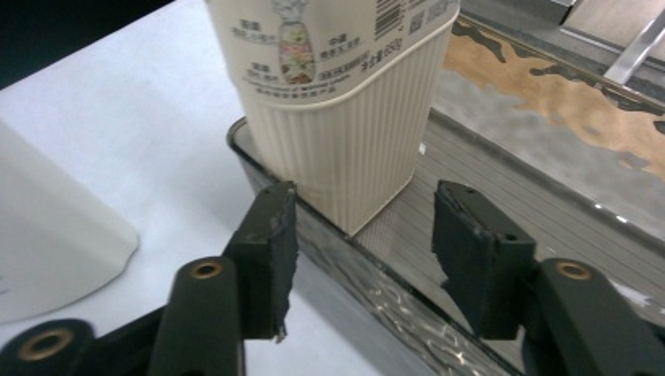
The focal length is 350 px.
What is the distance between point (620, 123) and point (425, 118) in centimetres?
10.3

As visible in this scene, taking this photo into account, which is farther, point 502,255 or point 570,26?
point 570,26

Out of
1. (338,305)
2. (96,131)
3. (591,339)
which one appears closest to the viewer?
(591,339)

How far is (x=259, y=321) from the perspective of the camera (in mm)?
76

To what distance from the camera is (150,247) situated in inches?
8.49

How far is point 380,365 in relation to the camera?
0.175m

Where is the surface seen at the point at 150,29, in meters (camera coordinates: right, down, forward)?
(-0.175, -0.153, 0.338)

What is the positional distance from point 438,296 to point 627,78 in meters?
1.383

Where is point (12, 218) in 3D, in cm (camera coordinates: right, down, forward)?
(-13.0, 1.2, 14.2)

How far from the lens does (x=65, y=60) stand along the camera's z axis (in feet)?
1.041

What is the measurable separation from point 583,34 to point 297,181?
1.608m

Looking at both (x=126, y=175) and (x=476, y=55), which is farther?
(x=126, y=175)

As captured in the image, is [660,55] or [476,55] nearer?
[476,55]

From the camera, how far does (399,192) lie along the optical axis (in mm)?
228

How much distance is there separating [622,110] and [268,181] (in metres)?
0.181

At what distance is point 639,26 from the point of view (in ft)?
4.242

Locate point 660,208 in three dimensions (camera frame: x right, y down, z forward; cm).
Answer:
(18.3, 1.2, 19.3)

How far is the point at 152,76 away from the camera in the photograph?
0.987 ft

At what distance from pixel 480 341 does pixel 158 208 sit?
207 millimetres

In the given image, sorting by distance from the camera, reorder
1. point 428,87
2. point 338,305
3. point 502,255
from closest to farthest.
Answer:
1. point 502,255
2. point 428,87
3. point 338,305

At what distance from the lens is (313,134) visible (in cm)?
12.1

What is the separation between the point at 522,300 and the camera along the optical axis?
0.071 metres

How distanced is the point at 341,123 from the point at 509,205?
151mm
